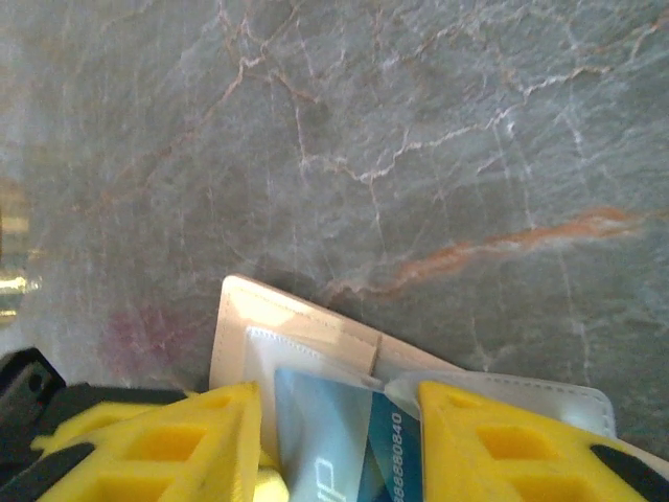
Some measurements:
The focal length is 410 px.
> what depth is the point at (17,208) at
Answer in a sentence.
The point at (17,208) sits 13.0 inches from the camera.
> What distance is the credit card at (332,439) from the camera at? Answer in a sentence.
The depth of the credit card at (332,439) is 4.2 inches.
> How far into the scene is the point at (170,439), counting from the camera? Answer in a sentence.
The camera sees the point at (170,439) at a depth of 2.8 inches.
